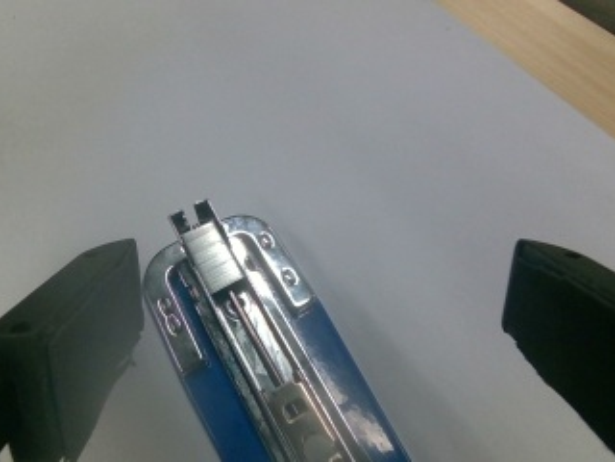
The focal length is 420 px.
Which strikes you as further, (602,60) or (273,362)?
(602,60)

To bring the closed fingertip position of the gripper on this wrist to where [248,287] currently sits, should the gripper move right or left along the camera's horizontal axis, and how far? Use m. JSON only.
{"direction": "left", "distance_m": 0.021}

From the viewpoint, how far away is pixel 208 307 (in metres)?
0.136

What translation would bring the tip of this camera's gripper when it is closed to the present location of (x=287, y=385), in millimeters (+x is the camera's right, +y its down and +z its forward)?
(-8, 38, 7)

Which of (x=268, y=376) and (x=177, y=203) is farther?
(x=177, y=203)

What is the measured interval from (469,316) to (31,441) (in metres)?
0.148

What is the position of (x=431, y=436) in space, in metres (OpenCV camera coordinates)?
(0.042, 0.070, 0.145)

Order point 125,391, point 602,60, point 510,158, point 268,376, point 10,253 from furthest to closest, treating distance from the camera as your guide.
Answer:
point 602,60 > point 510,158 > point 10,253 > point 125,391 > point 268,376

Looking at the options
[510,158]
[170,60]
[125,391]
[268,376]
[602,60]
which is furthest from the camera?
[602,60]

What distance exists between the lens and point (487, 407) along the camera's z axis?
0.492 ft

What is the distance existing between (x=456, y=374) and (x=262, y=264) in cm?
8.1

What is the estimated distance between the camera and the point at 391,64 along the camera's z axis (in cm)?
23.2

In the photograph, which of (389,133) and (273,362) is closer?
(273,362)

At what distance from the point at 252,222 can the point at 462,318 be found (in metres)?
0.089

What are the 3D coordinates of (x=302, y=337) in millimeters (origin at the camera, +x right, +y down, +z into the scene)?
(-2, 37, 145)

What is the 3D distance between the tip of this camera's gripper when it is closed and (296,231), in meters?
0.068

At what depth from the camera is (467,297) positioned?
16.9 centimetres

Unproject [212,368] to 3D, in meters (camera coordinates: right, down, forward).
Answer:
(-0.031, 0.045, 0.136)

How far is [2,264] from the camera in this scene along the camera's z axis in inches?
6.62

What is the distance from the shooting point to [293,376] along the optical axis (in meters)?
0.123

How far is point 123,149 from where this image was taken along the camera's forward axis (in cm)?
19.9

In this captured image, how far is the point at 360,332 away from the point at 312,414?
1.95 inches

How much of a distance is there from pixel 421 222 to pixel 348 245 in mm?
34

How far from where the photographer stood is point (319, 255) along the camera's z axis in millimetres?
176

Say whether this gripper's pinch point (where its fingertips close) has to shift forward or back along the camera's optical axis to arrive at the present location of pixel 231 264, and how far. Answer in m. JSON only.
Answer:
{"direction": "forward", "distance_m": 0.023}

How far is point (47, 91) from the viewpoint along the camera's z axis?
0.709 ft

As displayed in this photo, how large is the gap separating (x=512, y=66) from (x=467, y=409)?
0.182m
